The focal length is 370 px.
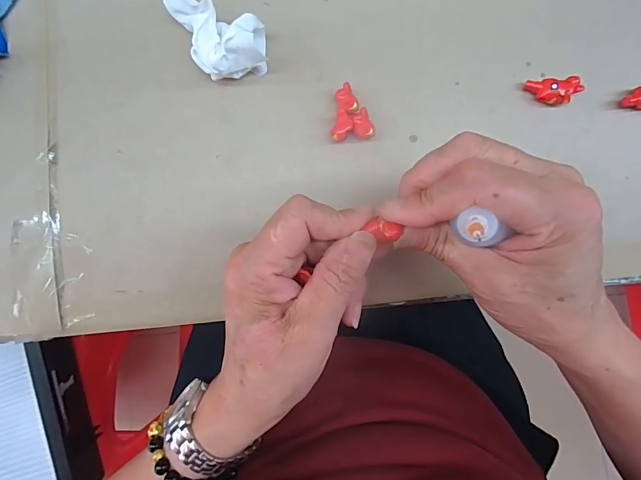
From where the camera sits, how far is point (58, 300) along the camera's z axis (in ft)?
0.820

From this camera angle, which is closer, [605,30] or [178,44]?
[178,44]

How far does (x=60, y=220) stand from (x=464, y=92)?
0.990 feet

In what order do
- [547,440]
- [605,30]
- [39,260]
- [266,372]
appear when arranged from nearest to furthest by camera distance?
[266,372] < [39,260] < [605,30] < [547,440]

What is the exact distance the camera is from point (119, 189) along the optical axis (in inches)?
9.89

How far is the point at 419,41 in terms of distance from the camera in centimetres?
26.9

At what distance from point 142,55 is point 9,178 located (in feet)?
0.412

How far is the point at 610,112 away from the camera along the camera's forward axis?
27.3 cm

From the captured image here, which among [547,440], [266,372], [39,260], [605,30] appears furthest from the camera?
[547,440]

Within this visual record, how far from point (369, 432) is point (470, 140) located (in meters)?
0.203

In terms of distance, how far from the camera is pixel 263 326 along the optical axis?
0.563ft

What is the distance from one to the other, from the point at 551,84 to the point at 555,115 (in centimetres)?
2.4

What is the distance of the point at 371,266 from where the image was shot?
0.258m

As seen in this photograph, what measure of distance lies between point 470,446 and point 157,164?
0.282 metres

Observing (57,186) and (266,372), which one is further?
(57,186)

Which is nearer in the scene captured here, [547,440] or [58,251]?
[58,251]

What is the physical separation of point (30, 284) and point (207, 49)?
20.0 cm

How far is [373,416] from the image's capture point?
0.275 metres

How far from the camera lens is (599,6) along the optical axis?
0.915ft

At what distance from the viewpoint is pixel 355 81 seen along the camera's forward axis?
0.264 metres

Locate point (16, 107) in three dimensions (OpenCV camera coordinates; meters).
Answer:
(-0.217, -0.095, 0.248)

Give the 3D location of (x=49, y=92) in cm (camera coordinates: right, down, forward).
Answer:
(-19.5, -10.6, 24.9)

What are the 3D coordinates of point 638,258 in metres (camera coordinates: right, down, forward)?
(0.236, 0.013, 0.285)
